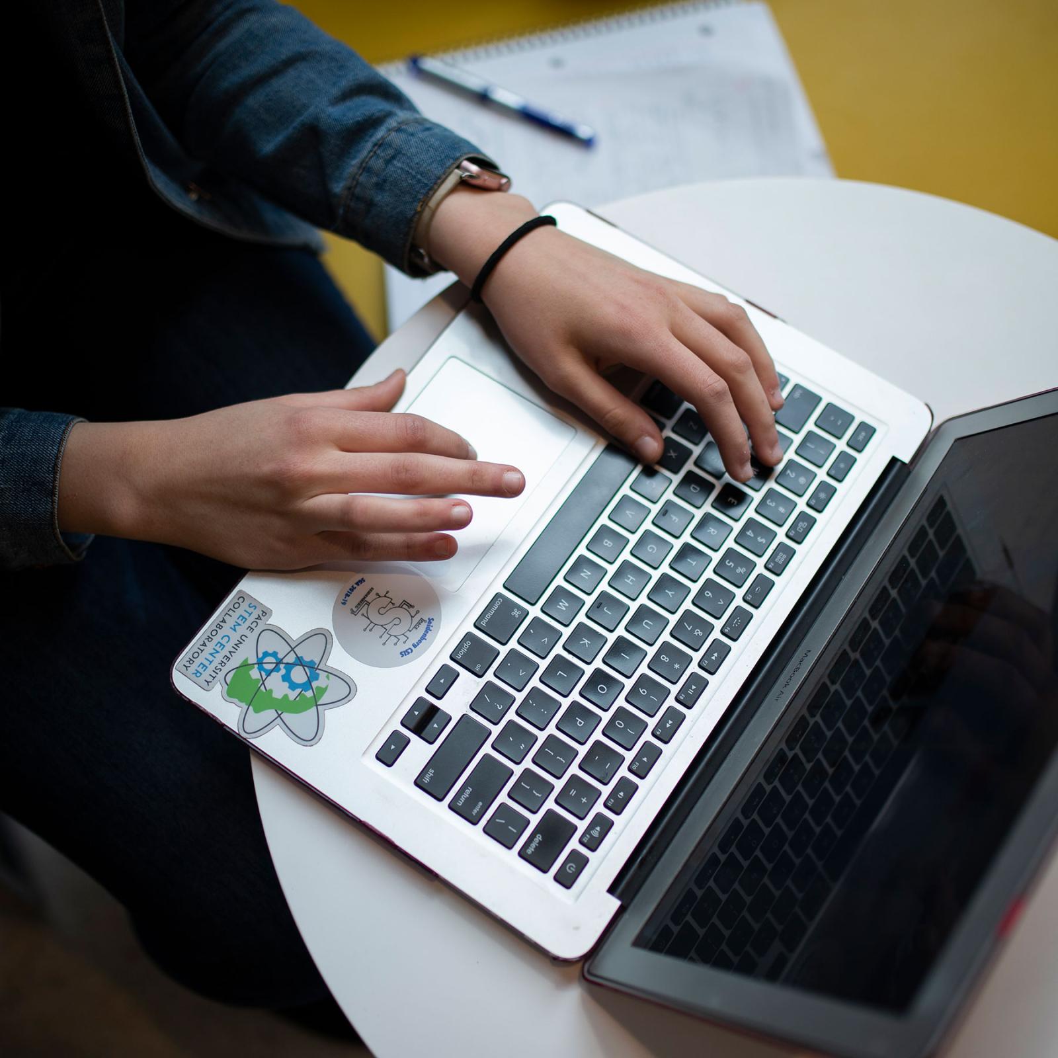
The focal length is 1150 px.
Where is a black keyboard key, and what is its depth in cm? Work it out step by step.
Pixel: (569, 525)
Edges: (516, 595), (624, 453)
Size in pixels = √((624 - 516)² + (595 - 453)²) = 178 px
Real size ≈ 8.5 cm
Depth = focal length · real size / size in pixels = 1150 · 8.5 / 178 = 54.9 cm
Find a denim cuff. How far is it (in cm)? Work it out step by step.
Pixel: (399, 186)
Edges: (365, 246), (435, 123)
Size in pixels = √((435 - 365)² + (246 - 123)²) = 142 px
Real size ≈ 7.4 cm
Depth = focal length · real size / size in pixels = 1150 · 7.4 / 142 = 59.9 cm
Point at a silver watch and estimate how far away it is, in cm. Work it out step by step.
Pixel: (444, 188)
Edges: (410, 257), (488, 160)
Size in pixels = √((488 - 410)² + (257 - 160)²) = 124 px
Real size ≈ 6.6 cm
Depth = focal length · real size / size in pixels = 1150 · 6.6 / 124 = 61.2 cm
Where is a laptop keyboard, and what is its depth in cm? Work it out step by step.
Pixel: (616, 629)
Edges: (463, 820), (814, 393)
Size in pixels = √((814 - 463)² + (820 - 393)²) = 553 px
Real size ≈ 25.4 cm
Depth = focal length · real size / size in pixels = 1150 · 25.4 / 553 = 52.8 cm
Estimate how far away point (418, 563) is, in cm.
54.3
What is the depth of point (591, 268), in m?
0.58
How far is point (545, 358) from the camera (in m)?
0.56
